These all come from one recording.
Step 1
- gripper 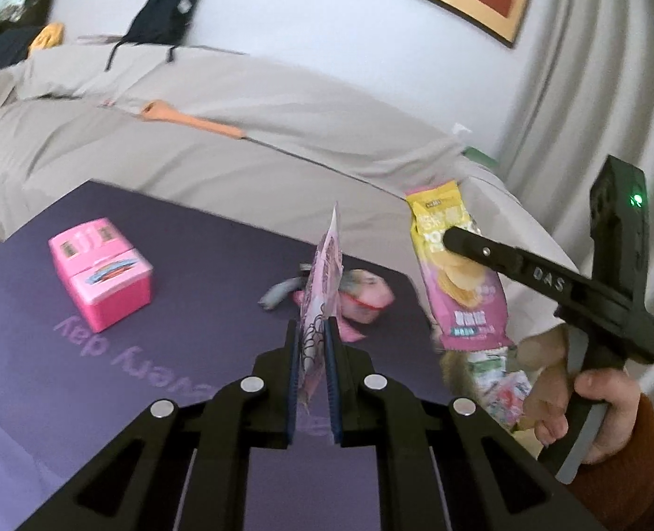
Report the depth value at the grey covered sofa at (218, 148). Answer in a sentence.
The grey covered sofa at (218, 148) appears at a camera distance of 69.2 cm.
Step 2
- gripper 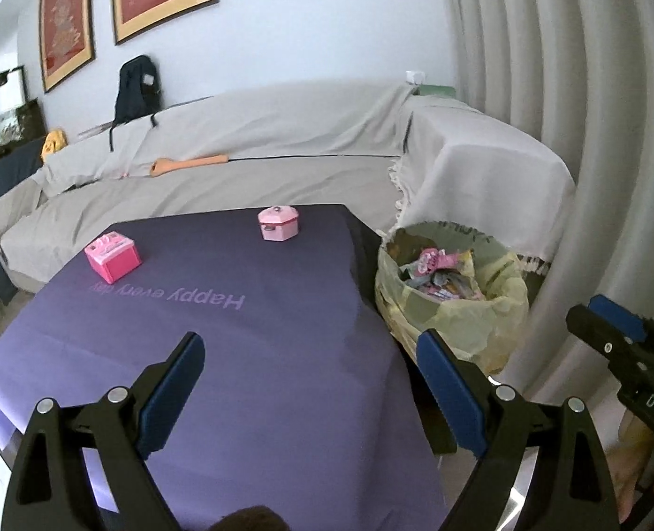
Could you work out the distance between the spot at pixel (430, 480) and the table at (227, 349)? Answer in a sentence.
The distance from the spot at pixel (430, 480) to the table at (227, 349) is 23.3 cm.
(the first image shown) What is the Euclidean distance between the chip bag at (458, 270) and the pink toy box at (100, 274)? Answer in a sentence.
The distance from the chip bag at (458, 270) to the pink toy box at (100, 274) is 29.0 cm.
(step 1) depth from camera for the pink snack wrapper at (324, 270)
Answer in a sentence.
The camera depth at the pink snack wrapper at (324, 270) is 13.1 cm.
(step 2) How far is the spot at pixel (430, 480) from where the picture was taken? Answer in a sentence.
Measured from the camera, the spot at pixel (430, 480) is 19.0 cm away.
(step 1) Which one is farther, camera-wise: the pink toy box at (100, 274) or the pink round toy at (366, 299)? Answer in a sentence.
Comparing the pink round toy at (366, 299) and the pink toy box at (100, 274), the more distant object is the pink round toy.
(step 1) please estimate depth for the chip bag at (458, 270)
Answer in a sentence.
Measured from the camera, the chip bag at (458, 270) is 19.6 cm away.
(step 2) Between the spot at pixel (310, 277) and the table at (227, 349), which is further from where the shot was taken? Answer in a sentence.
Of the table at (227, 349) and the spot at pixel (310, 277), the one sitting further away is the spot at pixel (310, 277).
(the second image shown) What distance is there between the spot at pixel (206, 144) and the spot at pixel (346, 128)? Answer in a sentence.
Measured in 3D, the distance from the spot at pixel (206, 144) to the spot at pixel (346, 128) is 57.8 cm.
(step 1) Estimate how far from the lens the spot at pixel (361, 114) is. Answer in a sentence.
The range from the camera to the spot at pixel (361, 114) is 84.1 cm.
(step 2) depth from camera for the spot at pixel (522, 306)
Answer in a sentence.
Seen from the camera, the spot at pixel (522, 306) lies at a depth of 29.8 cm.
